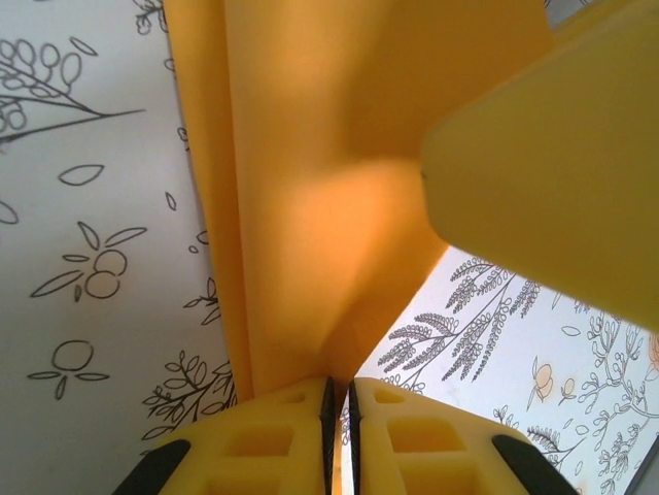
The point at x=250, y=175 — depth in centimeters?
roughly 7.6 cm
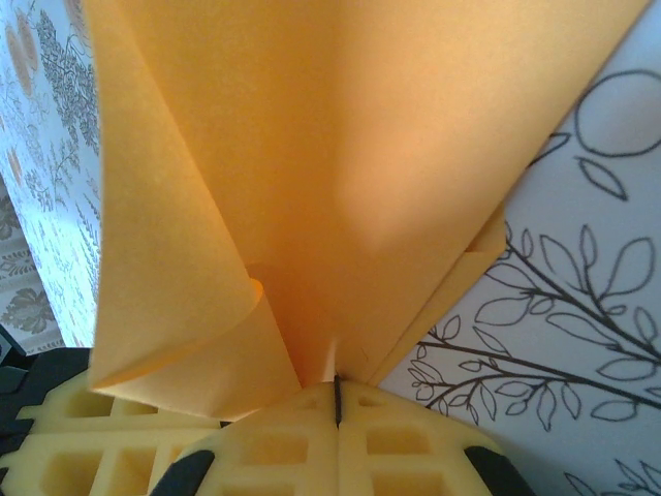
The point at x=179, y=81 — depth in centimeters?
roughly 6.1 cm
